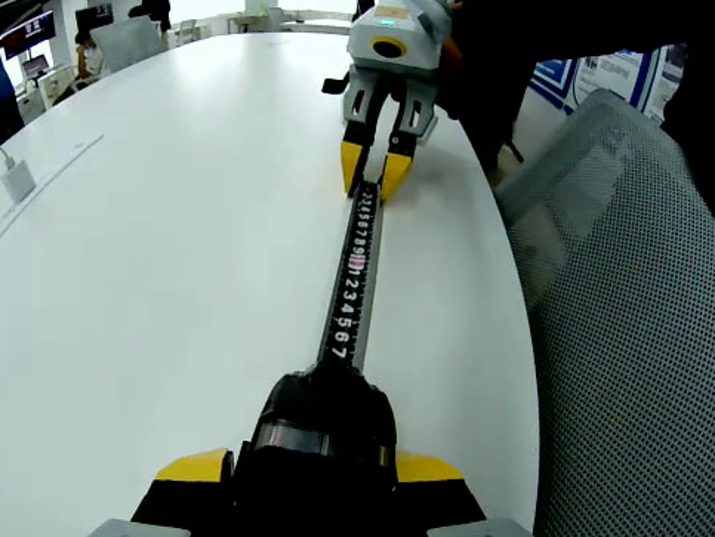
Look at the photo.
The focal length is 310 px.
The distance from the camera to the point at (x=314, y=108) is 17.6 inches.
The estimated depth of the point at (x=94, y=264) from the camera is 7.7 inches.
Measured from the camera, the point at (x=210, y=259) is 8.5 inches away.
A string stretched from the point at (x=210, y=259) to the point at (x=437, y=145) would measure 13.3 inches.
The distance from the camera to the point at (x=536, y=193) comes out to 12.5 inches.
